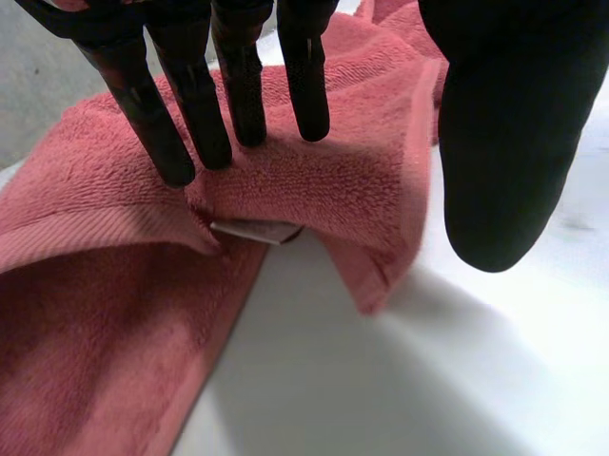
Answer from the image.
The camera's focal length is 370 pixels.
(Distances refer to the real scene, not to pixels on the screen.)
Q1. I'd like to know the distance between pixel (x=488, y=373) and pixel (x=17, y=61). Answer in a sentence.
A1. The Euclidean distance from pixel (x=488, y=373) to pixel (x=17, y=61) measures 71.3 cm.

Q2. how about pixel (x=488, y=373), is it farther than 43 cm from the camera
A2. No.

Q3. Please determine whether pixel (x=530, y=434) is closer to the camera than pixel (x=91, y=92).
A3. Yes.

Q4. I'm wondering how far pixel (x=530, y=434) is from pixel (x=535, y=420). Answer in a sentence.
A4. The real-world distance between pixel (x=535, y=420) and pixel (x=530, y=434) is approximately 0.8 cm.

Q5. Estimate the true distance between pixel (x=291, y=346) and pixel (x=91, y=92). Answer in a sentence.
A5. distance from pixel (x=291, y=346) to pixel (x=91, y=92) is roughly 59.1 cm

